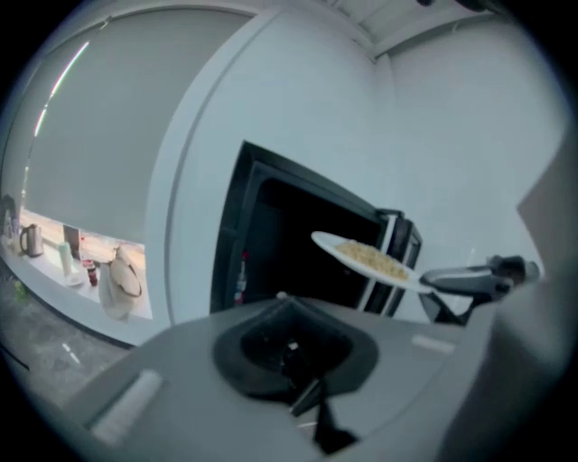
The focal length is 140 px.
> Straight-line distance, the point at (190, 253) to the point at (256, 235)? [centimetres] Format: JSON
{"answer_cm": 28.1}
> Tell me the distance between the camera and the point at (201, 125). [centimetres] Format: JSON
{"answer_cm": 38.3}
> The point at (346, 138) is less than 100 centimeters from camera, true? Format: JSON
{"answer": true}
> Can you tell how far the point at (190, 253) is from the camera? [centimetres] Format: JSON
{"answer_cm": 45.8}
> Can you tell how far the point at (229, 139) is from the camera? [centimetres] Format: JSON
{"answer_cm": 43.6}
